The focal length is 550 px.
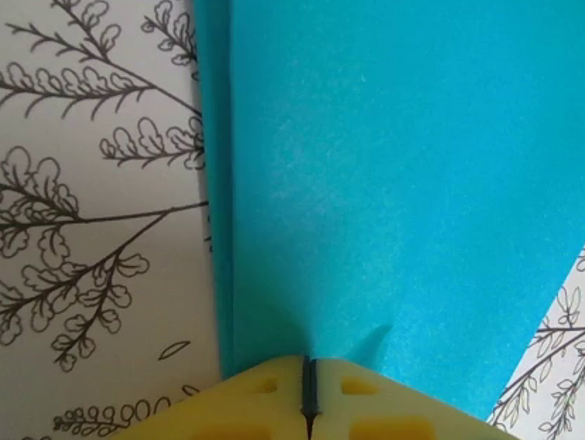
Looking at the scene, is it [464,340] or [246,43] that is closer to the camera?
[246,43]

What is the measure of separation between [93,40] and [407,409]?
0.209 ft

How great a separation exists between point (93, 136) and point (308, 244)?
0.121ft

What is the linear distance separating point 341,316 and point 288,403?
0.023m

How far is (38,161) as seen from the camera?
0.231 ft

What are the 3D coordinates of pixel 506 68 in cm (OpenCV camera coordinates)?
(4.2, -3.0, 10.5)

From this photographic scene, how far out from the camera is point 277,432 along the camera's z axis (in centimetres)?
7.0

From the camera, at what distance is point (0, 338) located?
0.238 feet

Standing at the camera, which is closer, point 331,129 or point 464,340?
point 331,129

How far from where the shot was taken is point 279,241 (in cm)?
8.7

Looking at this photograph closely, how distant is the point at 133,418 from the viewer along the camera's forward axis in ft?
0.274

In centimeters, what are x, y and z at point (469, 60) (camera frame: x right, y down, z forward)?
(3.3, -3.0, 10.0)

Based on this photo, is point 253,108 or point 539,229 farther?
point 539,229

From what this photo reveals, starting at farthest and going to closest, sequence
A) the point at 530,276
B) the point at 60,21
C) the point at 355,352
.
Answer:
the point at 530,276 > the point at 355,352 > the point at 60,21

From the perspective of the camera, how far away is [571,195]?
0.401 ft

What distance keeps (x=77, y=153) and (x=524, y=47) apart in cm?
8.6

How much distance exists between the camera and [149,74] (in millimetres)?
75

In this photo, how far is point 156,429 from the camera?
0.231 feet

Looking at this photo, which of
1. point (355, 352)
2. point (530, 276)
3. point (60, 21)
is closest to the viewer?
point (60, 21)

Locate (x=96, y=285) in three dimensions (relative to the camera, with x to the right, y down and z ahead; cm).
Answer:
(-2.7, 0.9, 7.7)

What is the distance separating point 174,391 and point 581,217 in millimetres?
97

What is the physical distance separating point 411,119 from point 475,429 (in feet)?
0.168

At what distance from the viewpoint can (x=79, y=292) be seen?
0.076 metres
